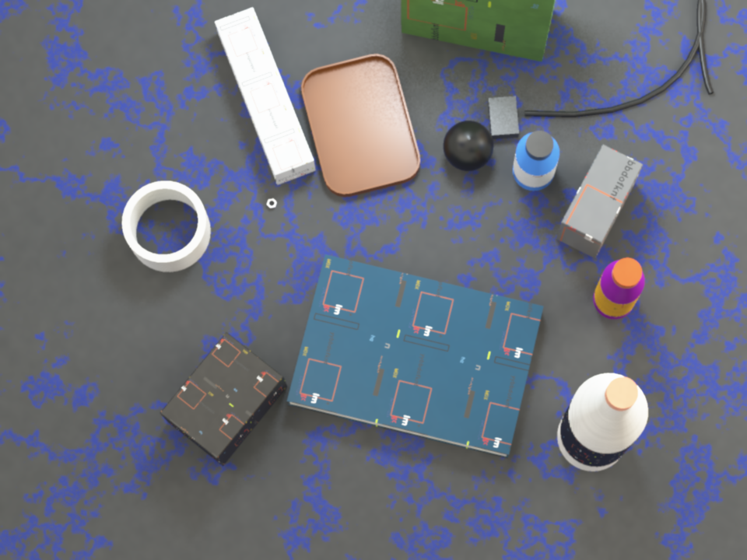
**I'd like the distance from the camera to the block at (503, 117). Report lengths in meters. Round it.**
2.1

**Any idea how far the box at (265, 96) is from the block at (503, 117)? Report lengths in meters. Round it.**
0.3

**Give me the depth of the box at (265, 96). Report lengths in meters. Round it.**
2.1

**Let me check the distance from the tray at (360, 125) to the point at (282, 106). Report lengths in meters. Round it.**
0.1

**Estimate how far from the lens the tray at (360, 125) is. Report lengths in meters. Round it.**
2.1

